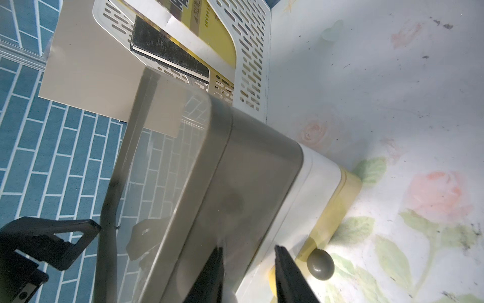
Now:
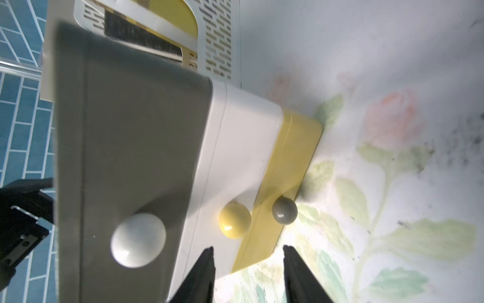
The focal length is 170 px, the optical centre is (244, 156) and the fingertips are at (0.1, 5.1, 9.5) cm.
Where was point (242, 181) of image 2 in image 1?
[294, 238]
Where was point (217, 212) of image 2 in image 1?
[268, 270]
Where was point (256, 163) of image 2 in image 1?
[310, 220]
